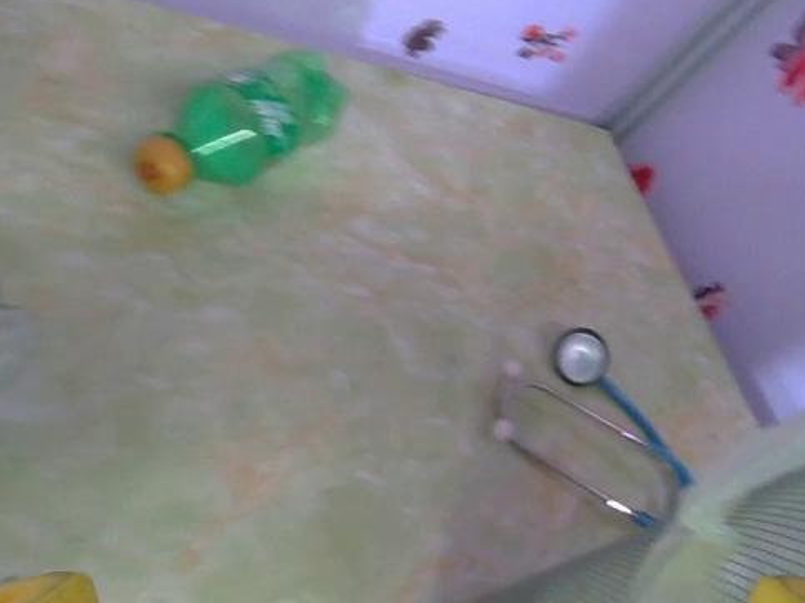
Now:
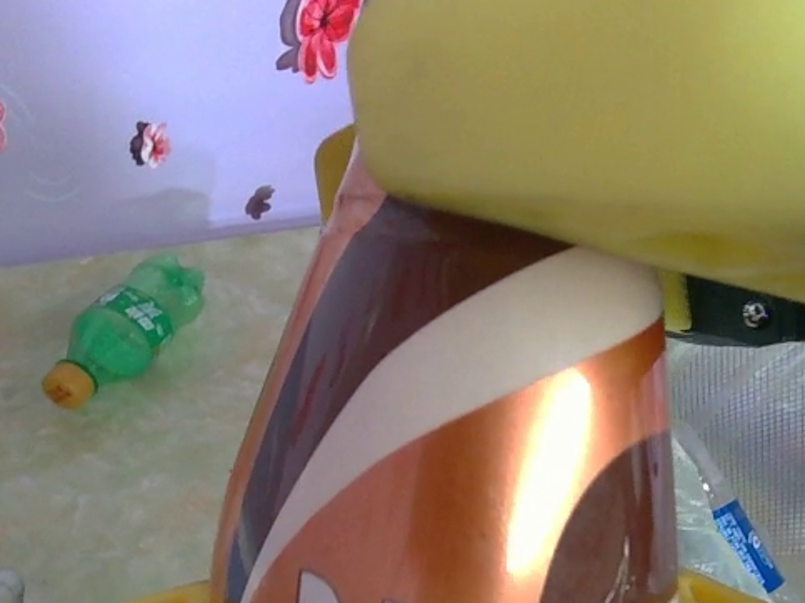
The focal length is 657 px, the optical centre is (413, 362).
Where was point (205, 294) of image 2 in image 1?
[339, 119]
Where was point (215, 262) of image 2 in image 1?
[356, 87]
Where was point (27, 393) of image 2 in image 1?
[109, 156]
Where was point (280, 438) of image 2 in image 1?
moved
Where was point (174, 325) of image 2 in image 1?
[297, 141]
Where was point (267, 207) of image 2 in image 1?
[429, 46]
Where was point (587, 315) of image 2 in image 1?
out of view
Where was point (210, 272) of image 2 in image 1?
[346, 96]
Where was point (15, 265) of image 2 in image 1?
out of view
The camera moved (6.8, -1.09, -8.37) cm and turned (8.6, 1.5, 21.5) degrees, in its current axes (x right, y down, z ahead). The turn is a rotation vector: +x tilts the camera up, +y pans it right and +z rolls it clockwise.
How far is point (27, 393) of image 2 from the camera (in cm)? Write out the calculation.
Match in image 1: (109, 156)
Lens distortion: small
With the camera's turn undone = (109, 156) rotated by (-8.6, -1.5, -21.5) degrees = (59, 382)
Shift in x = 59 − 27 = 32 px
Pixels from centre = 59 − 413 = -354 px
Depth = (focal length × move right − pixels from centre × move ahead) / shift = (657 × 6.8 − (-354) × (-8.37)) / 32 = (4467.6 − 2962.98) / 32 = 1504.62 / 32 = 47.0 cm
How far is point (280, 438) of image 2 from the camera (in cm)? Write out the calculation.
Match in image 1: it moved, so can't triangulate
Depth ≈ 6.5 cm
